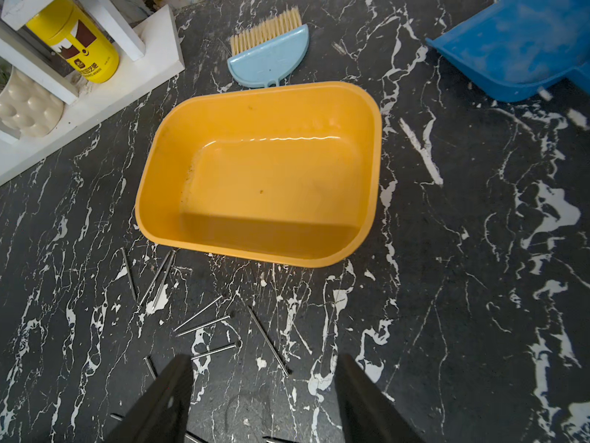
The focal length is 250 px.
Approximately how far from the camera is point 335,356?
23.9cm

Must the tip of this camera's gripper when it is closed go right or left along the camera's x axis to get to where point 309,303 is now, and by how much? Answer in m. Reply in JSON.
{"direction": "right", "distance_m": 0.025}

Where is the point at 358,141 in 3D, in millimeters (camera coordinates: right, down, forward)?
(65, -79, 277)

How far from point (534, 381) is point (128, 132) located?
1.826 ft

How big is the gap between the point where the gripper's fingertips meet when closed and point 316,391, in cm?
17.3

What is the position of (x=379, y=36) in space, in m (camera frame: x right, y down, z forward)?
(0.105, -0.218, 0.333)

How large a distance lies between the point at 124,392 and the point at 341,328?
26.4 cm

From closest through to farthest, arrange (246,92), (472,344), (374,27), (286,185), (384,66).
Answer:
(472,344) < (246,92) < (286,185) < (384,66) < (374,27)

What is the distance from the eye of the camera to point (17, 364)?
12.20 inches

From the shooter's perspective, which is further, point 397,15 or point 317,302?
point 397,15

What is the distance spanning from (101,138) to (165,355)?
0.367 metres

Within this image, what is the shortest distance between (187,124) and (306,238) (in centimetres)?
19.7

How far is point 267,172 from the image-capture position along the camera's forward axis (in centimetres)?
30.6

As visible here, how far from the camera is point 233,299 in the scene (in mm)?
274

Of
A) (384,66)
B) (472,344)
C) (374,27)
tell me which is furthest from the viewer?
(374,27)

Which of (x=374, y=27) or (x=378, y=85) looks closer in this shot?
(x=378, y=85)

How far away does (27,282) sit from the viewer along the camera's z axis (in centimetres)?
34.8

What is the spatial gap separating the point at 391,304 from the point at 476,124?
0.187 metres

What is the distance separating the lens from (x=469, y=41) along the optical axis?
29.6cm

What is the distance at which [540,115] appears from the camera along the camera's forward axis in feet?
0.870

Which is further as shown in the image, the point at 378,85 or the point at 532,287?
the point at 378,85

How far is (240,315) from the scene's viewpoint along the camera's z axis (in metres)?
0.267

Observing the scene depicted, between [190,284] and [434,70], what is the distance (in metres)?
0.363

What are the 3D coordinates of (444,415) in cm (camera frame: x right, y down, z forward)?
(11.8, 14.4, 21.4)

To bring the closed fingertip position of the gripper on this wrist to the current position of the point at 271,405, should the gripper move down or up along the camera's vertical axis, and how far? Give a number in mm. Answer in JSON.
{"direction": "down", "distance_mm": 114}

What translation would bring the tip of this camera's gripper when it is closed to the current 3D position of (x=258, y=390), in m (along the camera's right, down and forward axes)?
(-0.025, 0.106, 0.149)

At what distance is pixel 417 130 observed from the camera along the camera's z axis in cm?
28.6
